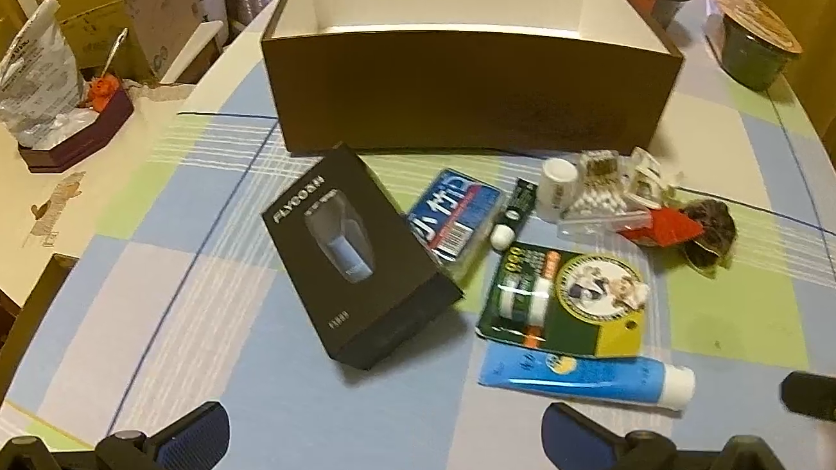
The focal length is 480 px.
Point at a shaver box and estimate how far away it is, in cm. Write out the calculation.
Pixel: (368, 283)
Edges: (299, 296), (405, 218)
Span in the image = √((405 − 299)² + (296 − 218)²) = 132 px
Real span ≈ 7.8 cm
Depth = focal length × real span / span in the image = 480 × 7.8 / 132 = 28.4 cm
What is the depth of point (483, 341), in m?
0.307
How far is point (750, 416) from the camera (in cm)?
26.0
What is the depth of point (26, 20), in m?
0.882
